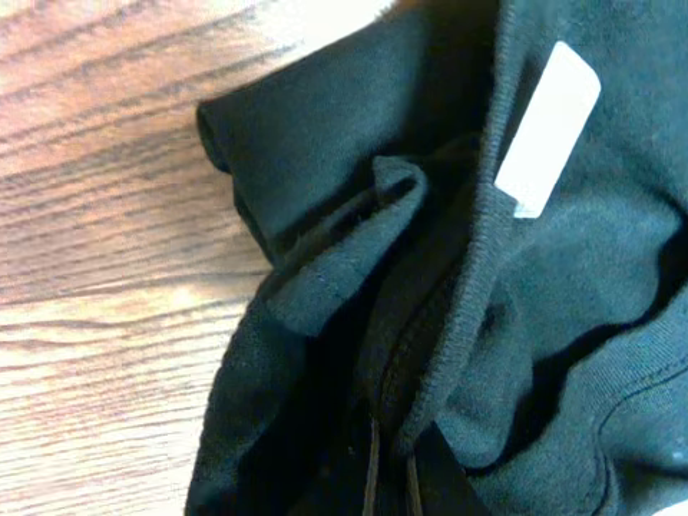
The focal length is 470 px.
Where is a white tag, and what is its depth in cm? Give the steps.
Pixel: (566, 92)
Opposite edges: (517, 202), (581, 59)
Size in the image = sqrt((581 - 517)^2 + (202 - 59)^2) = 157 px
Physical size: about 4.9 cm
Depth = focal length * physical size / size in the image = 470 * 4.9 / 157 = 14.7 cm
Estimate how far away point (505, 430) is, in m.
0.17
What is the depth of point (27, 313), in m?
0.15
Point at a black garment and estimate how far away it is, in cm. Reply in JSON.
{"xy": [612, 338], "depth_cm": 17.5}
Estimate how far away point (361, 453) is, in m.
0.07
